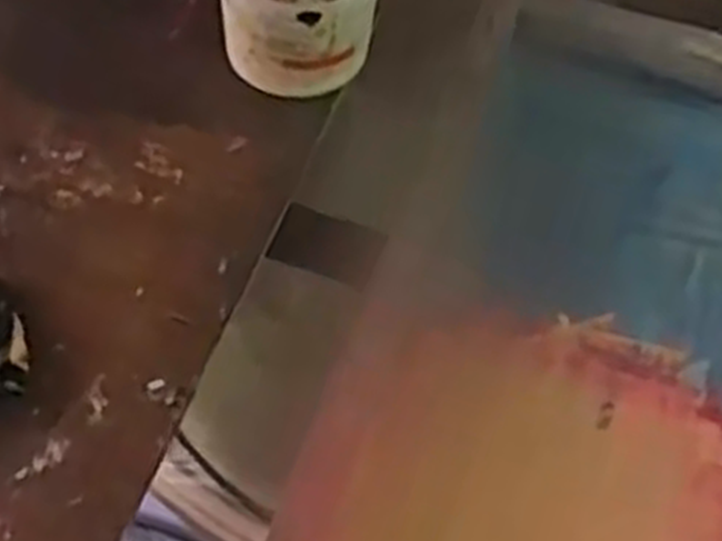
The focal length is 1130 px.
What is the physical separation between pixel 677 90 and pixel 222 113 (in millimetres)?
349

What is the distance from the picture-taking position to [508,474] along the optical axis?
2.244ft

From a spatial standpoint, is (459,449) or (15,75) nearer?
(459,449)

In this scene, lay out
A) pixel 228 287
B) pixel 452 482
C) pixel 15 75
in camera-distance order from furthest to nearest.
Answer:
1. pixel 15 75
2. pixel 228 287
3. pixel 452 482

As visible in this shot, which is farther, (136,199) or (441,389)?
(136,199)

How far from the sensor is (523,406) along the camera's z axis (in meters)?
0.71

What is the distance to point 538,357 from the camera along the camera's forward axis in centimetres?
73.5

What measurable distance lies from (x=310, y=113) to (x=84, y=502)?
340 millimetres

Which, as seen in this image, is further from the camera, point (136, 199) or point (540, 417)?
point (136, 199)

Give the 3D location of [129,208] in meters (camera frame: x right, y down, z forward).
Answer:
(-0.163, -0.043, 0.789)

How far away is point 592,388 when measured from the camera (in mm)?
729

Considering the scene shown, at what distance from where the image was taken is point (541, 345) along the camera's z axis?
2.434ft

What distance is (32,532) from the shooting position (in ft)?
2.13

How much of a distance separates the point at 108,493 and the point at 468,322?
0.25 metres

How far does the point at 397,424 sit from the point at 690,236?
274mm

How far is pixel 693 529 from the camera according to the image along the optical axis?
2.248 ft

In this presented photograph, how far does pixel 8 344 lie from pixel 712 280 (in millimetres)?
470

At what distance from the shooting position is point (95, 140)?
2.695ft

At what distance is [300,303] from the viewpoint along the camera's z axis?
1.42 m

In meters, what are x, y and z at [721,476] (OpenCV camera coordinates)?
(0.218, 0.124, 0.703)

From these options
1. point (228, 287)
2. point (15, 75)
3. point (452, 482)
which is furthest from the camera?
point (15, 75)

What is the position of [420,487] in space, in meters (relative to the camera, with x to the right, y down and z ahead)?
(0.034, 0.125, 0.664)

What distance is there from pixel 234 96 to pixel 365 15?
0.12 metres
